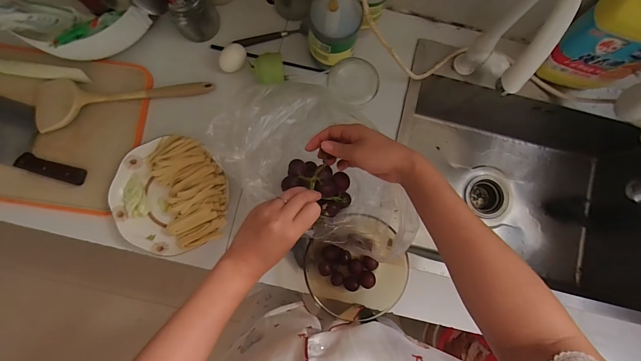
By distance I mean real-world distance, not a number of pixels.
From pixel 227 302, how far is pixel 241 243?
6.7cm

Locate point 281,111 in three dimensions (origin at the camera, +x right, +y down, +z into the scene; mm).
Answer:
(-47, -83, 365)

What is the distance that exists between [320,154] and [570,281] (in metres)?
0.699

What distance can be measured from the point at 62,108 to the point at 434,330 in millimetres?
1073

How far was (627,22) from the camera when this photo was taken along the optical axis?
437 mm

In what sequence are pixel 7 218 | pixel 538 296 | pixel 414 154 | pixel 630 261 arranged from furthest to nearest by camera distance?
1. pixel 630 261
2. pixel 7 218
3. pixel 414 154
4. pixel 538 296

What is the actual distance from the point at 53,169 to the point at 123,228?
158 mm

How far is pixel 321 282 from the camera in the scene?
539 mm

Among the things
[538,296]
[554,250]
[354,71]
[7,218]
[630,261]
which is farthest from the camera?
[554,250]

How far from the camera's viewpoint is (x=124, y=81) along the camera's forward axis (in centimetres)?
57.5

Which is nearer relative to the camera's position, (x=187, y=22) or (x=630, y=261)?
(x=187, y=22)

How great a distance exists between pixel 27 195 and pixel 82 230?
0.116 m

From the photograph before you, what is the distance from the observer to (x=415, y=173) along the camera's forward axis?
1.190ft

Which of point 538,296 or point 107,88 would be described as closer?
point 538,296

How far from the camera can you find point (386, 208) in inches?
19.21

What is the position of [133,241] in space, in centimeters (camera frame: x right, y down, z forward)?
(-32.1, 10.5, 52.5)

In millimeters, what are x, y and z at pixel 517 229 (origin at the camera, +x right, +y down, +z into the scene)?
(472, 118, 730)

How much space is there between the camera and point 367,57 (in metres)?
0.592

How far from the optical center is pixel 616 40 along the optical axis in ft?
1.520

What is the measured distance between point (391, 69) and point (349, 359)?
20.43 inches

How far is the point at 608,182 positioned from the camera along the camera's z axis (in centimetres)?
69.3

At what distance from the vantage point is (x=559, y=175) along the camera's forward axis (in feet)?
2.627

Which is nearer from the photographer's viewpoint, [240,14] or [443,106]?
[240,14]
